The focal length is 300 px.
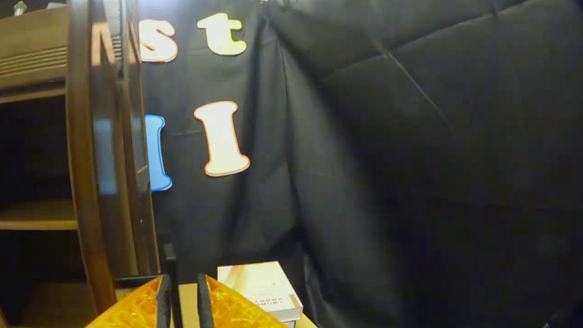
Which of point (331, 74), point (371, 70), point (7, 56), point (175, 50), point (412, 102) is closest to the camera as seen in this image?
point (7, 56)

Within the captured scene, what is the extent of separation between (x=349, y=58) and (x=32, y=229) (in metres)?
0.892

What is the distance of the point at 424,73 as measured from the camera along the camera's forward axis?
1.952ft

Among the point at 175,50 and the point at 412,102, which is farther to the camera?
the point at 175,50

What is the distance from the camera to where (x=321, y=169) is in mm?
1025

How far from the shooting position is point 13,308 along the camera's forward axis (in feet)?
1.039

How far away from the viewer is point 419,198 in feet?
2.210

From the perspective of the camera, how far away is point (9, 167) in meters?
0.476

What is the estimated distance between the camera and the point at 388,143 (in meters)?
0.744

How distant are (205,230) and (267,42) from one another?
967 millimetres

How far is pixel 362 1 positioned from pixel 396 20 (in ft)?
0.506

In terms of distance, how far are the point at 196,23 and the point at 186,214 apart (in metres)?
0.952

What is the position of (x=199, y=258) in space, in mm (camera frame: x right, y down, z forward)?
(-330, 414, 1034)

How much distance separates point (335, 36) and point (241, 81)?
18.74 inches

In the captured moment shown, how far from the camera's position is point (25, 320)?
1.054 ft

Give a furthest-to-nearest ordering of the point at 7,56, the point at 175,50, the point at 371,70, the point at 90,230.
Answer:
the point at 175,50 > the point at 371,70 > the point at 7,56 > the point at 90,230

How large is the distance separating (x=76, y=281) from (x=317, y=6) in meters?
1.253

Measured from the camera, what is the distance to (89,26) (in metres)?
0.093

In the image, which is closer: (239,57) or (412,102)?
(412,102)

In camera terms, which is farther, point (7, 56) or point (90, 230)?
point (7, 56)

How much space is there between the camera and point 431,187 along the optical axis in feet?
2.089

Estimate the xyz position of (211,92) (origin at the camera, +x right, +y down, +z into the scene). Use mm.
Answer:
(-304, -323, 1101)

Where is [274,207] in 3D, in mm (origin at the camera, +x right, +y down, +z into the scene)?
(-61, 191, 1151)
